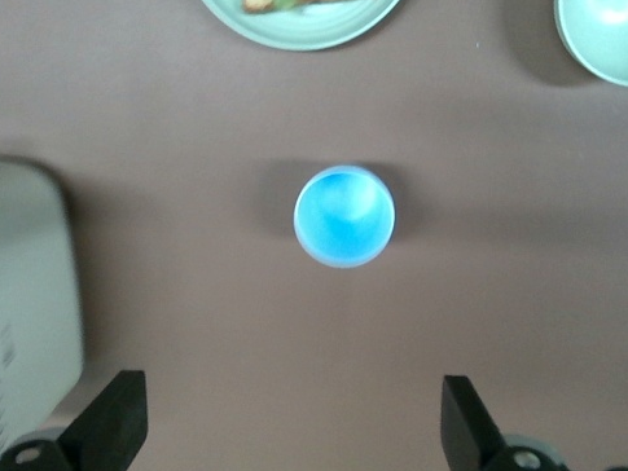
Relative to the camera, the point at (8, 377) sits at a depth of 407 mm.
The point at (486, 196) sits 453 mm from the camera.
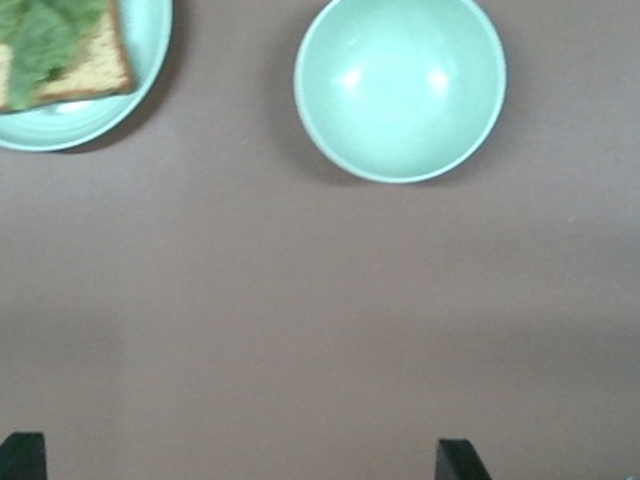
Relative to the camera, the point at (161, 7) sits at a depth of 467 mm.
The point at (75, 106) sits 490 mm from the camera.
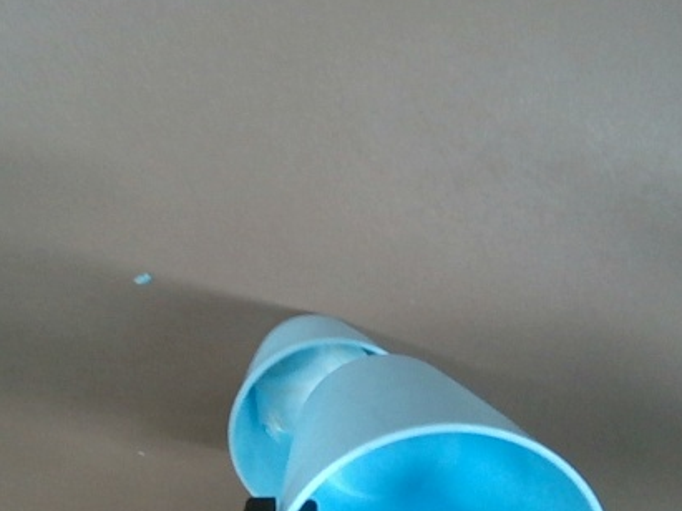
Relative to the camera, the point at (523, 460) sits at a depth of 169 mm.
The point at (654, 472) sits 347 mm from the camera.
